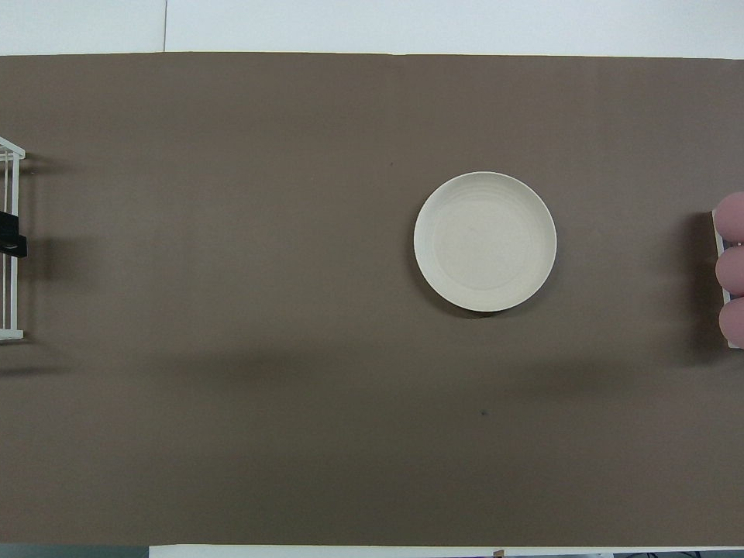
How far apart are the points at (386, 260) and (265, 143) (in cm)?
28.0
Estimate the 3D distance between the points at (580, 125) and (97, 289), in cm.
83.3
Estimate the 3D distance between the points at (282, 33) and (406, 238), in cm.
41.3
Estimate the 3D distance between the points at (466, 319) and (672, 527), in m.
0.444
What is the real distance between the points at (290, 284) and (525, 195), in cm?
40.4
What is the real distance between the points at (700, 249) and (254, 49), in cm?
80.7
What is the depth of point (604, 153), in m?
0.881
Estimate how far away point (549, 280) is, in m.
0.855
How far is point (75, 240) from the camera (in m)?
0.865
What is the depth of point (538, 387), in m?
0.842
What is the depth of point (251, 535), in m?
0.814
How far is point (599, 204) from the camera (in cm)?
87.6
